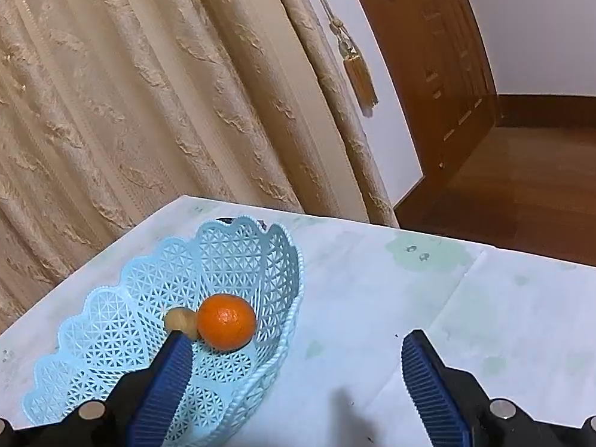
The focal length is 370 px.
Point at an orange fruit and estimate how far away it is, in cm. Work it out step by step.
Location: (226, 319)
Endpoints: (196, 322), (256, 322)
Apparent span = 256 − 196 = 60 px
Actual span ≈ 3.7 cm
Depth = focal length × actual span / apparent span = 370 × 3.7 / 60 = 22.8 cm
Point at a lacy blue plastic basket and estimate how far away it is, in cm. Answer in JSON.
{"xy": [116, 335], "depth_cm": 27.3}
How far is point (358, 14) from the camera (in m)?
1.15
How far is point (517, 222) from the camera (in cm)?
130.8
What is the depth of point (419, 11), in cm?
137.3
